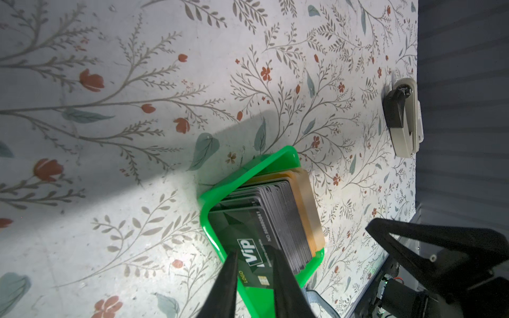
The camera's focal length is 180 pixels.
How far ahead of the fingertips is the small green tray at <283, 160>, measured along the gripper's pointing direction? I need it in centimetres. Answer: 7.9 centimetres
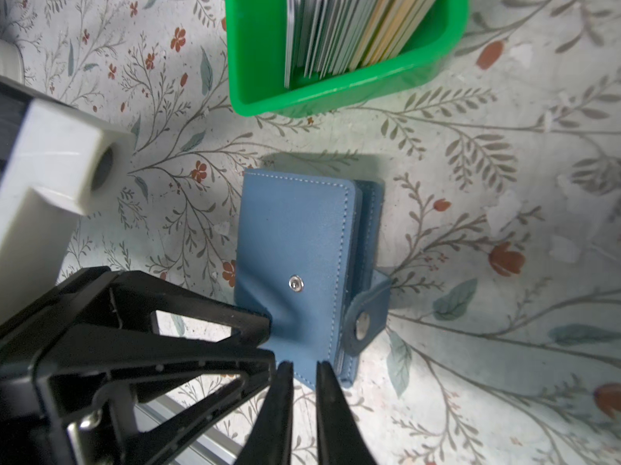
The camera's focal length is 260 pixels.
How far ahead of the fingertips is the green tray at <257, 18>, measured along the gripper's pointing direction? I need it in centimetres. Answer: 9.8 centimetres
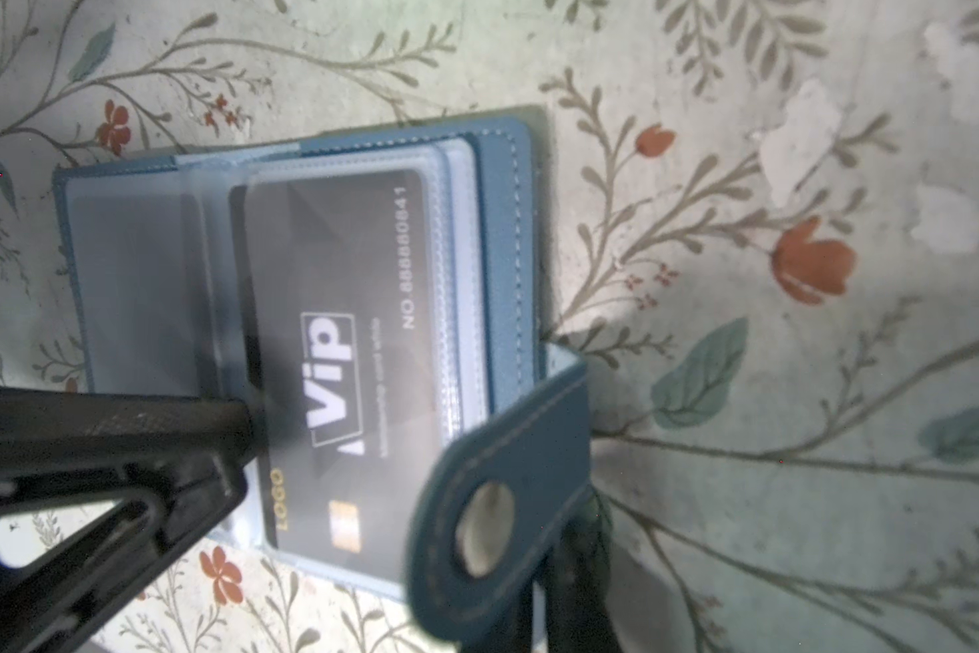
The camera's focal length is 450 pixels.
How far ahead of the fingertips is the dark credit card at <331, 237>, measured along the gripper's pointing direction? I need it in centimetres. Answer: 3.0 centimetres
